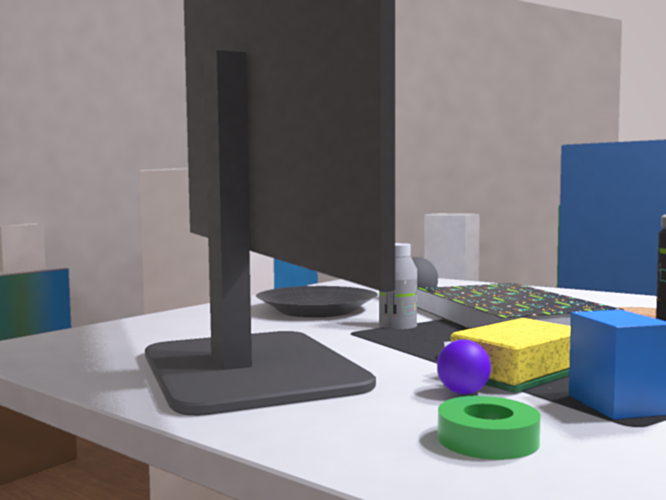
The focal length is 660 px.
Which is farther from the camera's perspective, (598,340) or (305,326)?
(305,326)

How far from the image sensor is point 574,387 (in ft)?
1.665

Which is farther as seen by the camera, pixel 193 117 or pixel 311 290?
pixel 311 290

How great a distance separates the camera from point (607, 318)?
0.483 metres

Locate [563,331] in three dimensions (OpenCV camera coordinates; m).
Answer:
(0.202, 0.071, 0.576)

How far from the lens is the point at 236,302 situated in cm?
56.7

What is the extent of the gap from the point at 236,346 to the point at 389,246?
275 mm

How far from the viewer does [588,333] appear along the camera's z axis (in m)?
0.488

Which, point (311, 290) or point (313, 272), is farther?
point (313, 272)

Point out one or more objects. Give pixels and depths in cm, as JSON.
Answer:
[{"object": "bottle", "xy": [405, 295], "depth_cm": 76.9}, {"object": "sponge", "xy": [522, 352], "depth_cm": 52.5}, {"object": "book", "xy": [501, 304], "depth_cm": 77.6}]

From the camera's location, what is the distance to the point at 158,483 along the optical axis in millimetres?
2023

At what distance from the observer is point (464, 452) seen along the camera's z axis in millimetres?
405

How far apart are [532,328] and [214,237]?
0.968 feet

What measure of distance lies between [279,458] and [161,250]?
1.601 meters

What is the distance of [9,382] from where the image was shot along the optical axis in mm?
581

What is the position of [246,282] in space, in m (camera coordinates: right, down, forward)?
(-0.075, 0.028, 0.569)

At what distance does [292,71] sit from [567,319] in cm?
44.3

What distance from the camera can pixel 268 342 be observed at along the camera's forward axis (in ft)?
2.195
